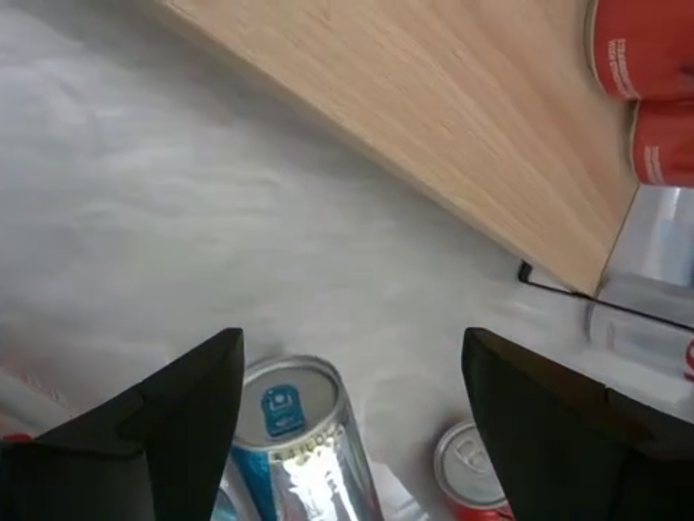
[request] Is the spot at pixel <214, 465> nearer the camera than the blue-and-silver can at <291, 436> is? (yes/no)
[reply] yes
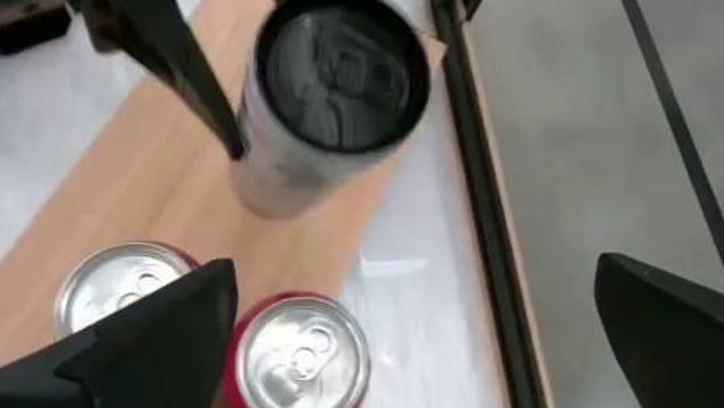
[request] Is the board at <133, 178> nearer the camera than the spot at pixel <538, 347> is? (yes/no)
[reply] yes
